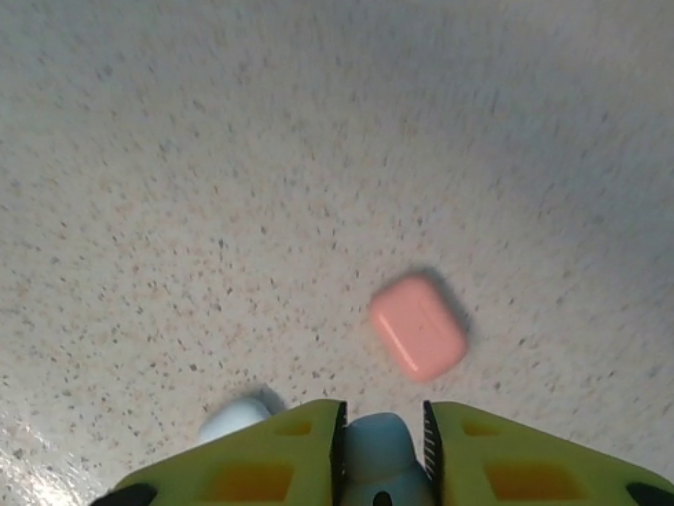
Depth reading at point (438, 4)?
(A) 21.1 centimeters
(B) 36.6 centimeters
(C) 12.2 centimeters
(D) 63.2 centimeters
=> B
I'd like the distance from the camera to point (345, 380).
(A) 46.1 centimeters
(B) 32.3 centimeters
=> B
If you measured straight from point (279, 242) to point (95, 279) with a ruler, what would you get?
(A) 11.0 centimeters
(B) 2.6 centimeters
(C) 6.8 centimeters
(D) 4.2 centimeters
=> A
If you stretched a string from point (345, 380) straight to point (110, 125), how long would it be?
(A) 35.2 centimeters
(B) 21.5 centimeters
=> B
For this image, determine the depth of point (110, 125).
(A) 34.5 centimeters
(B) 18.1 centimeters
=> A
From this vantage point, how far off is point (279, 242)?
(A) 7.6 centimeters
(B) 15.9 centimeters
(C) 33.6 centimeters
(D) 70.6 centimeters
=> C
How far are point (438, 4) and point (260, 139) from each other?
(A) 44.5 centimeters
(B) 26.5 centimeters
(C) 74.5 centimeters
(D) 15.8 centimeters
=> D
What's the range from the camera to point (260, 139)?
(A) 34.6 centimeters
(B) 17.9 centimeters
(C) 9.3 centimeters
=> A
